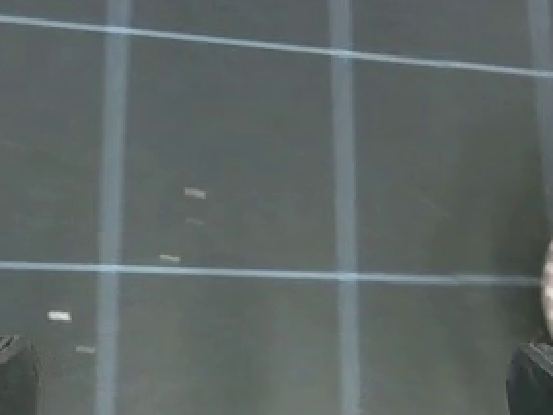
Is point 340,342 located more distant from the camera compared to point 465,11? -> no
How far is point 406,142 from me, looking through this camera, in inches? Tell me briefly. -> Around 15.1 inches.
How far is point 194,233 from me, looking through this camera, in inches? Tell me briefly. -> Roughly 13.7 inches from the viewpoint.
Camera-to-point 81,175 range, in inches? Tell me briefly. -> Looks like 13.5 inches.
